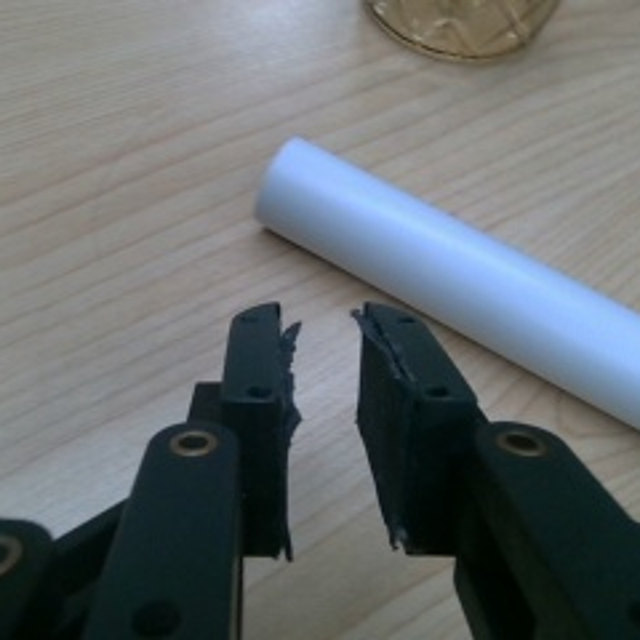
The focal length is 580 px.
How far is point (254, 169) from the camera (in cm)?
17.8
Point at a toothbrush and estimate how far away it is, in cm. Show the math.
Position in the image: (550, 321)
Endpoints: (528, 369), (575, 282)
Size in the image = √((575 − 528)² + (369 − 282)²) = 99 px
True size ≈ 2.5 cm
Depth = focal length × true size / size in the image = 580 × 2.5 / 99 = 14.6 cm
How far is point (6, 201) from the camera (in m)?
0.17
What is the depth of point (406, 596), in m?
0.13
